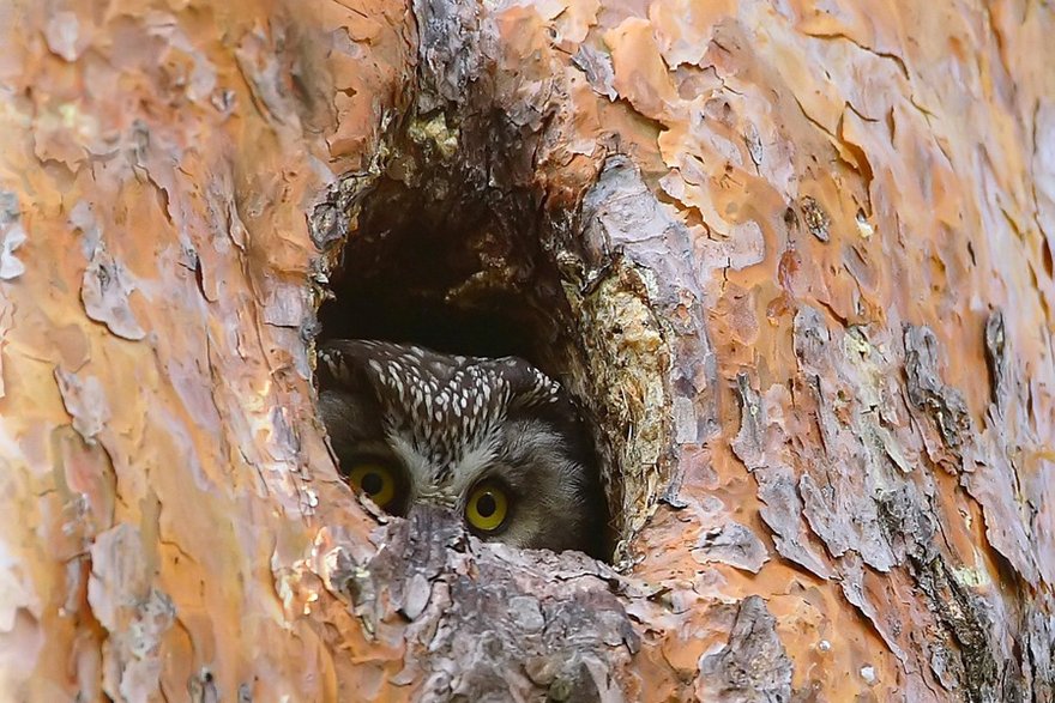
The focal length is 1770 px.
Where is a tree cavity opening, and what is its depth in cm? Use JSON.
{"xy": [506, 300], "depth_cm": 56.7}
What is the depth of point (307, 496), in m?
0.41
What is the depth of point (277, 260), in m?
0.44
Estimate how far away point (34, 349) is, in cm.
38.7
